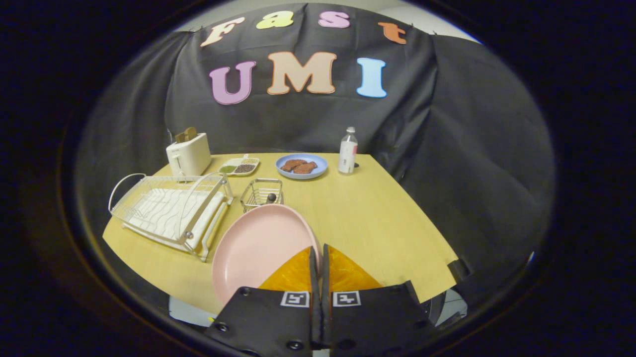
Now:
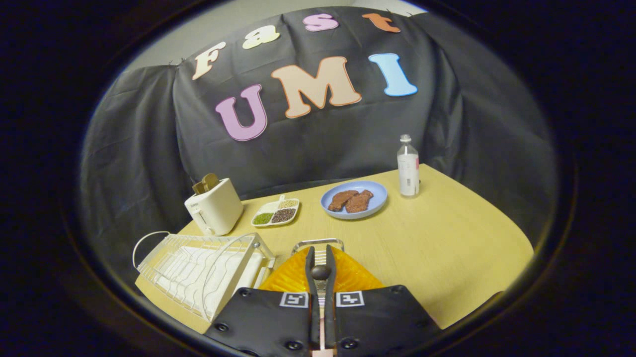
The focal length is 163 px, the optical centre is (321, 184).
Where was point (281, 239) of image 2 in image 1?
[240, 185]
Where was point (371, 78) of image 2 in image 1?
[351, 76]
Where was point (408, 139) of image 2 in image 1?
[353, 130]
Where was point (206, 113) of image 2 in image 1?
[200, 76]
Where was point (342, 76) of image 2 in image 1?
[326, 69]
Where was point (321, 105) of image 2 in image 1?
[298, 89]
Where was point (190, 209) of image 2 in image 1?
[169, 154]
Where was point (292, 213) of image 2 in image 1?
[252, 168]
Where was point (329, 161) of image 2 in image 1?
[290, 135]
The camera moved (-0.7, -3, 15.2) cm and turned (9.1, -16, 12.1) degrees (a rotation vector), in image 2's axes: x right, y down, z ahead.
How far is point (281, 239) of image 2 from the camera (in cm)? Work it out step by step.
Match in image 1: (240, 185)
Lens distortion: too large to triangulate
Depth by eye ~ 39.4 cm
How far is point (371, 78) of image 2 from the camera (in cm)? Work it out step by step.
Match in image 1: (351, 76)
Lens distortion: too large to triangulate
Depth by eye ~ 54.6 cm
